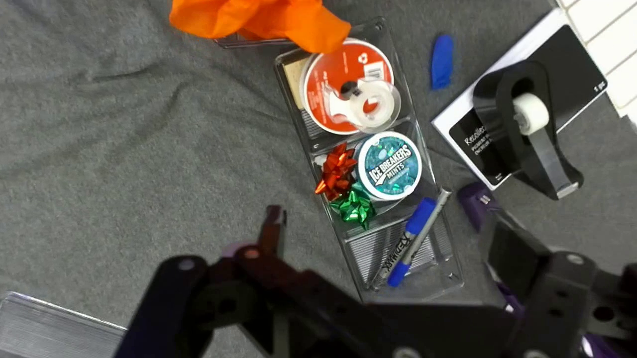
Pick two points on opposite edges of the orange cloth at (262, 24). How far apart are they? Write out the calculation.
Actual span ~ 16.1 cm
Opposite edges: (170, 21), (350, 27)
Apparent span = sqrt((350 - 170)**2 + (27 - 21)**2) = 180 px
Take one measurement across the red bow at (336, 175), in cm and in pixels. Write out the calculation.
Actual span ~ 6.5 cm
Opposite edges: (329, 199), (346, 146)
Apparent span = sqrt((346 - 329)**2 + (199 - 146)**2) = 56 px
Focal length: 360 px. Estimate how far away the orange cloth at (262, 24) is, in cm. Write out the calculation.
Distance from the camera = focal length * actual span / apparent span = 360 * 16.1 / 180 = 32.2 cm
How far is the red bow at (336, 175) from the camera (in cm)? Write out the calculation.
Distance from the camera = focal length * actual span / apparent span = 360 * 6.5 / 56 = 41.8 cm
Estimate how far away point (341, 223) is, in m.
0.481
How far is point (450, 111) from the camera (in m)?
0.453
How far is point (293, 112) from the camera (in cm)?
43.5
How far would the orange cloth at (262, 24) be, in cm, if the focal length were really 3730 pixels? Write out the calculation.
Distance from the camera = focal length * actual span / apparent span = 3730 * 16.1 / 180 = 333.6 cm
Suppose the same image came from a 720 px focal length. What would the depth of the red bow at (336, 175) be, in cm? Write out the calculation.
Distance from the camera = focal length * actual span / apparent span = 720 * 6.5 / 56 = 83.6 cm
